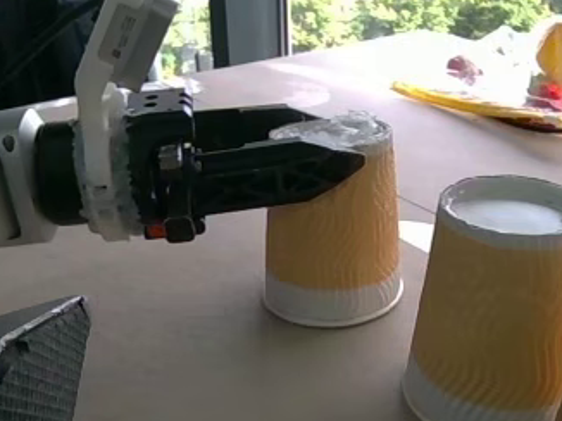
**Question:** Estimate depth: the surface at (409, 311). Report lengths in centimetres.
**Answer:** 34.4 cm

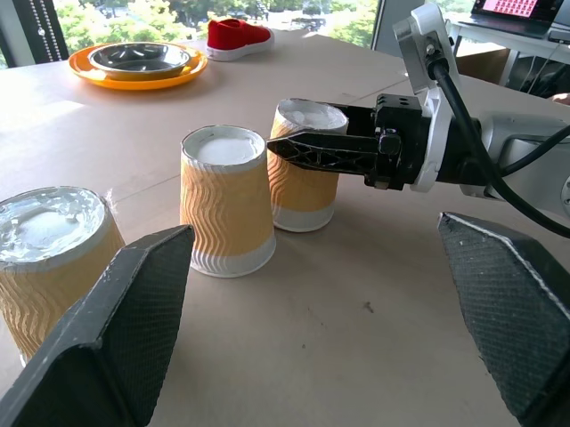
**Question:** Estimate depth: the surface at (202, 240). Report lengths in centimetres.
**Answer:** 23.2 cm

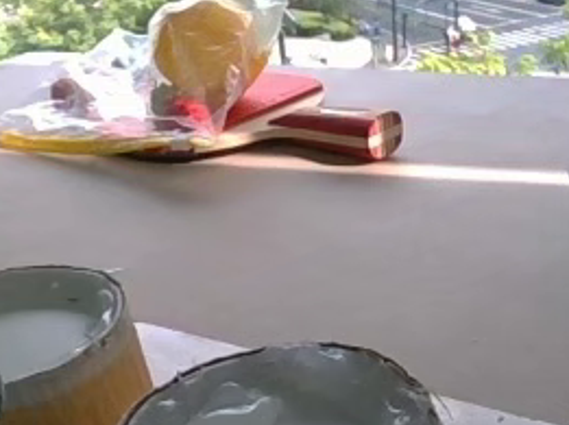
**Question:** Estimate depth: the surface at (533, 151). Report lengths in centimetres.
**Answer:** 48.9 cm

